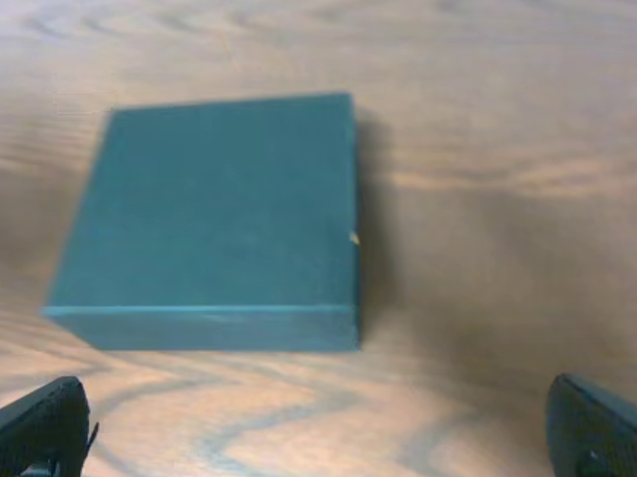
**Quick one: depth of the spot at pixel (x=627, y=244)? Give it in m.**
0.366

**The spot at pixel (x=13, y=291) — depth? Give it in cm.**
40.8

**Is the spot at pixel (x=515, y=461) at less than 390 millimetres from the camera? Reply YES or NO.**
YES

